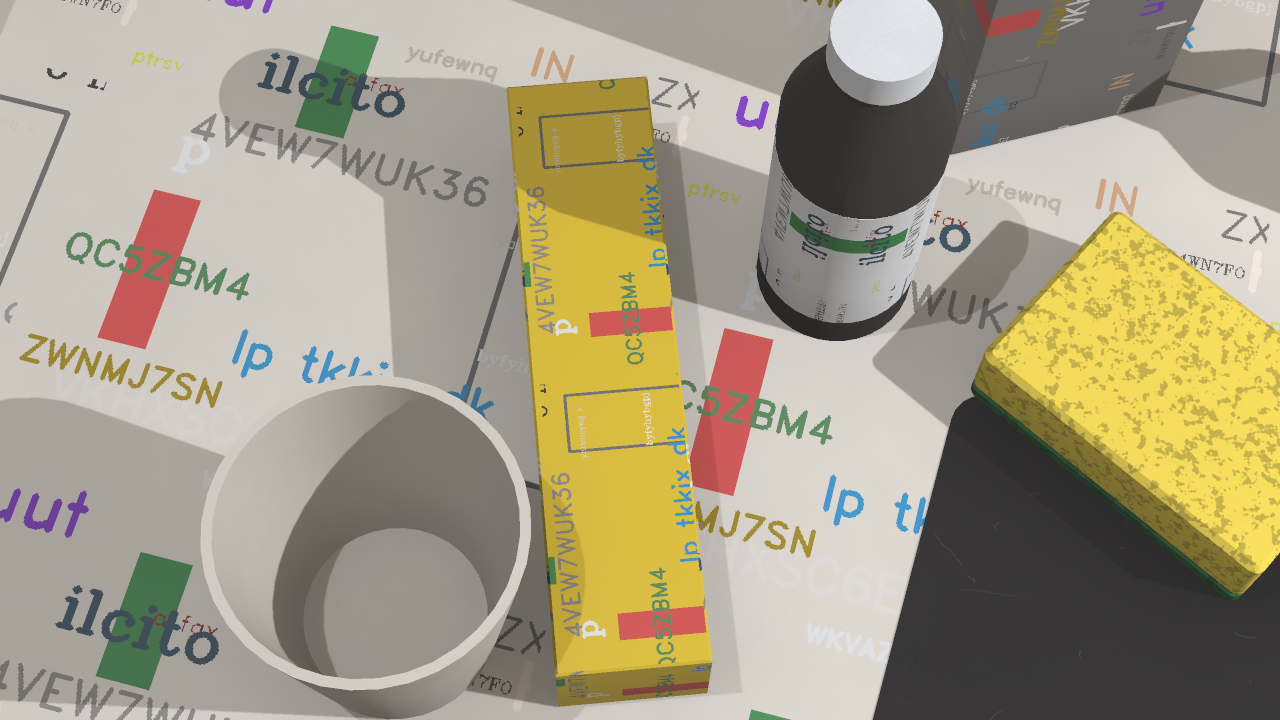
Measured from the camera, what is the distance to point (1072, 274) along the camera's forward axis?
2.264ft

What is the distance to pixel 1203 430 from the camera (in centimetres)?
67.1

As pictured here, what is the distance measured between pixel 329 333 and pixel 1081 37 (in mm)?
257

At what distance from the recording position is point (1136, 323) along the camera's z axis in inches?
26.92

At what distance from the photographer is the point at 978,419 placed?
0.70 metres

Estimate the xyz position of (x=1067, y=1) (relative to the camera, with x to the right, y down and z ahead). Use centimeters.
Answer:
(12.9, -10.8, 66.2)

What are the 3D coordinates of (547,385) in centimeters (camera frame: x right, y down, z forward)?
(-2.8, 0.8, 66.7)

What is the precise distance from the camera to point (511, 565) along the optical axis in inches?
23.88

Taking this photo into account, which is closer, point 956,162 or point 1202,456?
point 1202,456

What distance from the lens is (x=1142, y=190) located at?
737 mm

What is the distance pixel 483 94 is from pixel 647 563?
190 mm

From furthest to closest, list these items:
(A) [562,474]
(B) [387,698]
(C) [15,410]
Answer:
(C) [15,410]
(A) [562,474]
(B) [387,698]

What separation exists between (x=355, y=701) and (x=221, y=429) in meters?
0.13

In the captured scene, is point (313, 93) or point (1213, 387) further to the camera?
point (313, 93)

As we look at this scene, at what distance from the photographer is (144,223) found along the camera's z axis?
0.73m

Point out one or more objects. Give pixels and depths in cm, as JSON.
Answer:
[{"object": "bottle", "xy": [856, 170], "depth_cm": 61.2}, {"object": "sponge", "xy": [1152, 399], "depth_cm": 67.4}]

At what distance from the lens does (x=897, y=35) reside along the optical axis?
1.917 feet

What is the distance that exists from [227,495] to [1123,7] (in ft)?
1.01
